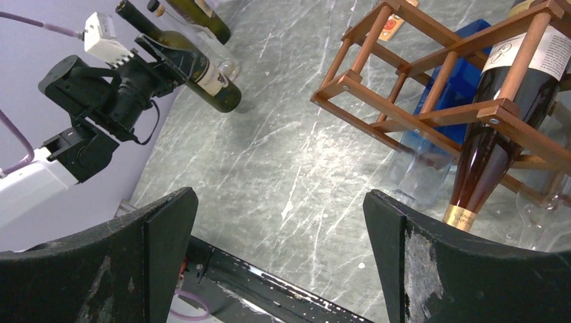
In the camera view, is neither 'the gripper is left of the gold foil seen at <461, 217>' nor 'the gold foil seen at <461, 217> is right of the gripper' false?
yes
If you cut the photo in half but wanted to keep the gold foil seen at <461, 217>, which half would you throw away, right or left?
left
